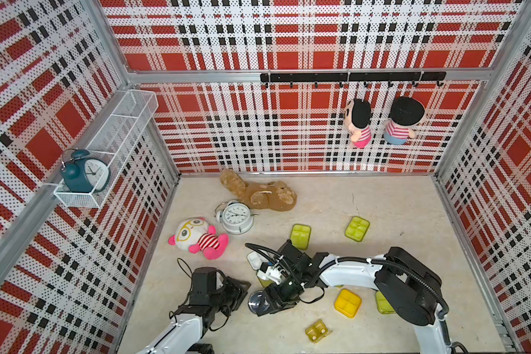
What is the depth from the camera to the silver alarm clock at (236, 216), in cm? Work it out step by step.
Physical size: about 16.2 cm
Edges: (221, 202), (250, 231)
Size in the image = sqrt((250 - 221)^2 + (231 - 202)^2) = 41 px
Focal length: about 280 px
Distance = focal length * physical size / size in the image = 280 * 16.2 / 41 = 110.6 cm
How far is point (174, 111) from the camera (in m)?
1.036
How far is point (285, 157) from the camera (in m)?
1.247
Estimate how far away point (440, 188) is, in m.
1.234
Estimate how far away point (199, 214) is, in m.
1.108
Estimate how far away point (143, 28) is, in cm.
82.0
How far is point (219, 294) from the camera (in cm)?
76.4
